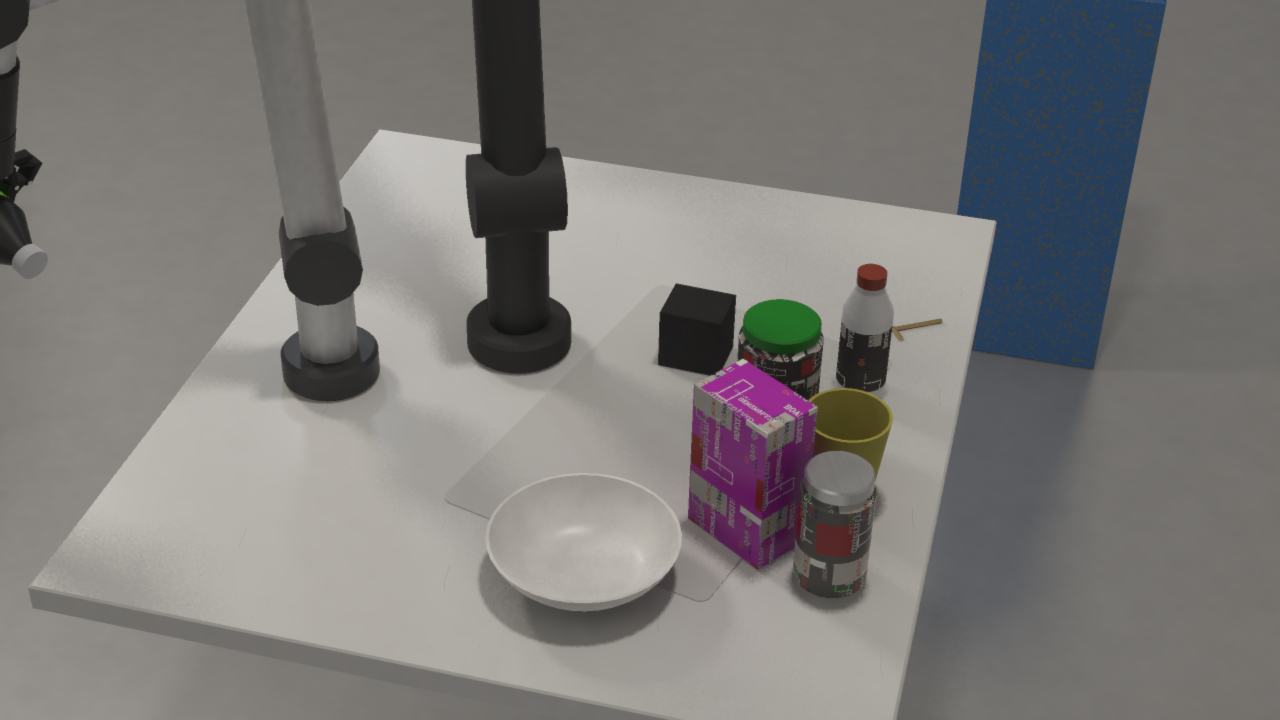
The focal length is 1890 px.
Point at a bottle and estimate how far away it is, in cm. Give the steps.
Pixel: (866, 333)
Edges: (841, 327), (891, 332)
Size in pixels = √((891 - 841)² + (332 - 327)²) = 50 px
Actual size ≈ 5.0 cm
Depth = focal length × actual size / size in pixels = 1890 × 5.0 / 50 = 189.0 cm
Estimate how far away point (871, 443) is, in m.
1.740
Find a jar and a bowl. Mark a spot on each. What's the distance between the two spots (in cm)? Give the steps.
Jar: pixel (834, 524), depth ≈ 165.1 cm
Bowl: pixel (583, 540), depth ≈ 175.8 cm
Gap in the image plane ≈ 22.3 cm
Depth gap = 175.8 - 165.1 = 10.7 cm
Distance = √(gap in the image plane² + depth gap²) = √(22.3² + 10.7²) = 24.7 cm
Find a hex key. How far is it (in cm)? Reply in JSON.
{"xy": [912, 326], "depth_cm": 205.5}
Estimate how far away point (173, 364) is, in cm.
325.3
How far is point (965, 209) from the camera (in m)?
3.173
